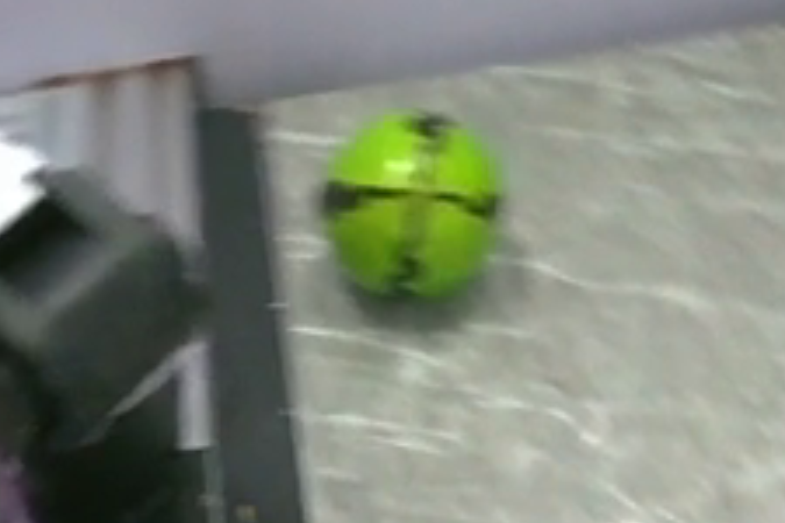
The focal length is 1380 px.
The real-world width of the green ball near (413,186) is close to 75 millimetres.
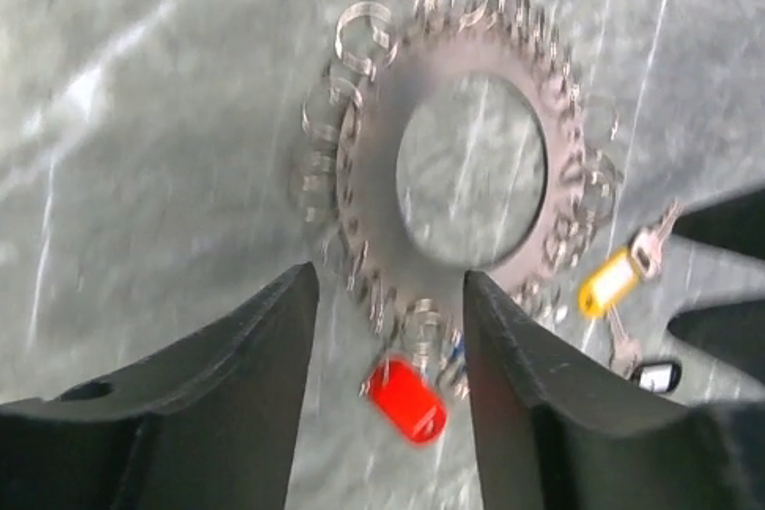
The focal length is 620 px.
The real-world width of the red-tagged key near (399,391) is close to 21 millimetres.
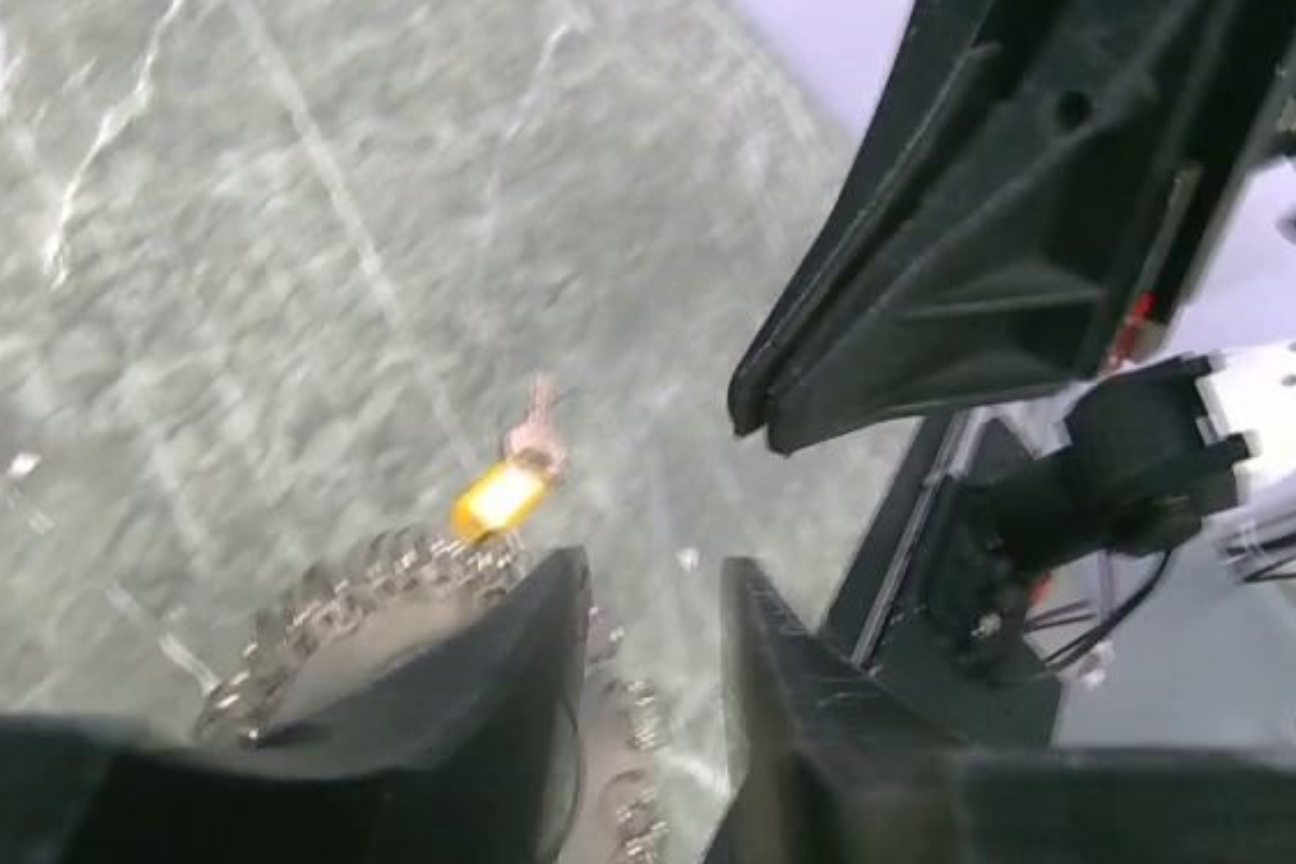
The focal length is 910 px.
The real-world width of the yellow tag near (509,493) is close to 23 millimetres.
